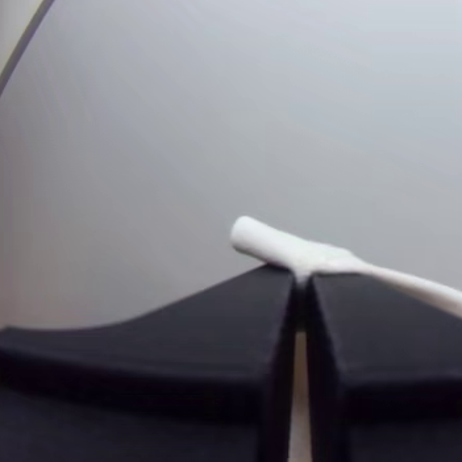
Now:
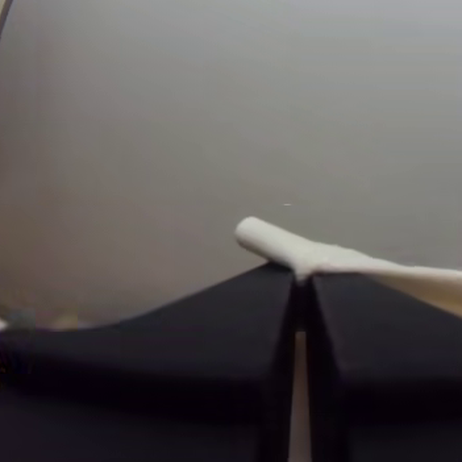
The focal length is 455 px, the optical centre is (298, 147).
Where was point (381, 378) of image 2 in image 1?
on the gripper
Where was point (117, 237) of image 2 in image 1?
hidden
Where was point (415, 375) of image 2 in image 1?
on the gripper
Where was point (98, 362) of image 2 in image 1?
on the gripper
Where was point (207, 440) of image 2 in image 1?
on the gripper
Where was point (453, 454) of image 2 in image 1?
on the gripper
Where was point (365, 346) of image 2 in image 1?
on the gripper
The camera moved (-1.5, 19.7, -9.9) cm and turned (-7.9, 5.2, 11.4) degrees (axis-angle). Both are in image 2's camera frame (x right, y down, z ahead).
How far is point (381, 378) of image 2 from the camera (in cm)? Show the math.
In image 1: it moves with the camera, so can't triangulate
Estimated depth ≈ 3.9 cm
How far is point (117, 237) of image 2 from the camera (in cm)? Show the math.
In image 1: hidden, so can't triangulate
Estimated depth ≈ 58.7 cm
